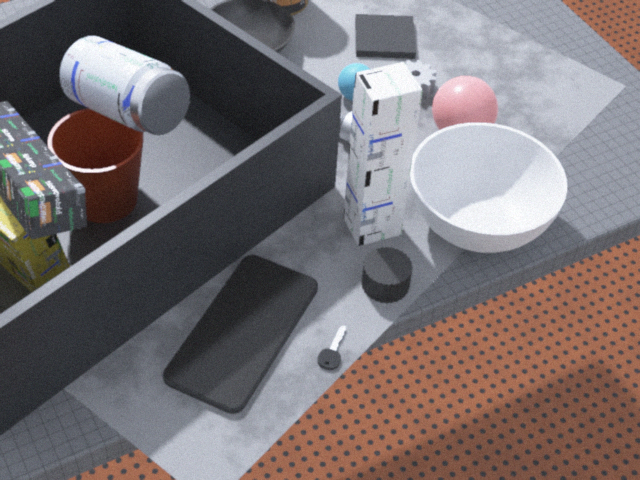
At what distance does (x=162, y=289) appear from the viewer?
928 millimetres

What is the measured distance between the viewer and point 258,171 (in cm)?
93.9

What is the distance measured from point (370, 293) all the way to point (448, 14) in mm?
437

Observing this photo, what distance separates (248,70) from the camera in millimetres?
1042

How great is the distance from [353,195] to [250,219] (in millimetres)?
98

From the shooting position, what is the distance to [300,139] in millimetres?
963

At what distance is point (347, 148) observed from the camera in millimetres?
1101

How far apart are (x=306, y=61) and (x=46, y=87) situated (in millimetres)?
283

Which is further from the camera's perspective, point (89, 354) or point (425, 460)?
point (425, 460)

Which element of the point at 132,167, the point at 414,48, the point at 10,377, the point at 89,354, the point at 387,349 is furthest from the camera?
the point at 387,349

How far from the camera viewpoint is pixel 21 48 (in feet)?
3.45

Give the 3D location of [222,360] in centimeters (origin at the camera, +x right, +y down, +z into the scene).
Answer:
(-8.3, 10.2, 91.2)

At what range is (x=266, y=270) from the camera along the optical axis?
979mm

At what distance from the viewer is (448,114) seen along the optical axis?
3.520 feet

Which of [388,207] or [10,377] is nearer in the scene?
[10,377]

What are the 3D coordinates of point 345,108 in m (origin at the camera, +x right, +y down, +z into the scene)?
(0.027, -0.140, 1.142)

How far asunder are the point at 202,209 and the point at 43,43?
0.967 ft
